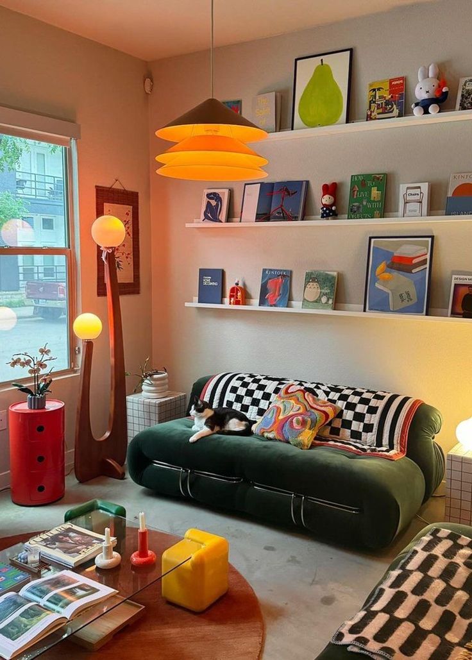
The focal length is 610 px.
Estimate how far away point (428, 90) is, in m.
3.463
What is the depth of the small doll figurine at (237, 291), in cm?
433.6
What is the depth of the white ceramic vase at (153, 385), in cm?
437.1
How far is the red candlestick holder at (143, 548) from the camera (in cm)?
252.5
